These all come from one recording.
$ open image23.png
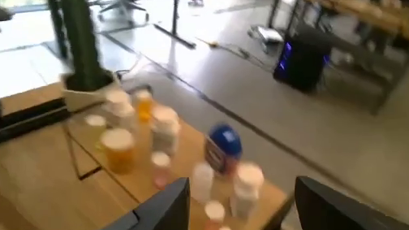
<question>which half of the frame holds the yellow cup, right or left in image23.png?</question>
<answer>Left.</answer>
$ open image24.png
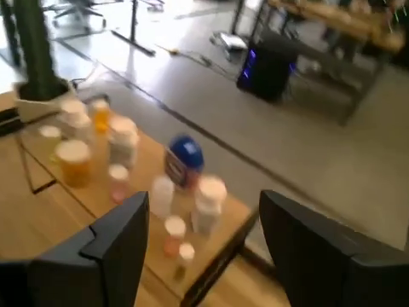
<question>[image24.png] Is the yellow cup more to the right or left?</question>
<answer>Left.</answer>
